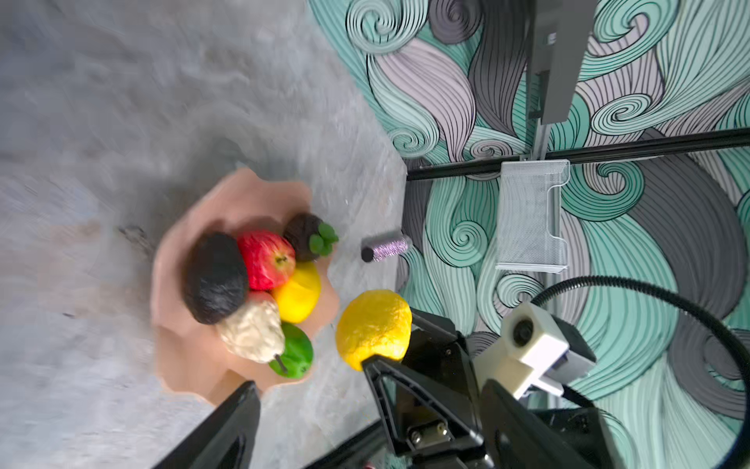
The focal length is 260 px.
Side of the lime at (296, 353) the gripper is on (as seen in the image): right
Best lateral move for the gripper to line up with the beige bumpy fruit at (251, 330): left.
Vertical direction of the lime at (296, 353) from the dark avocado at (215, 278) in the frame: down
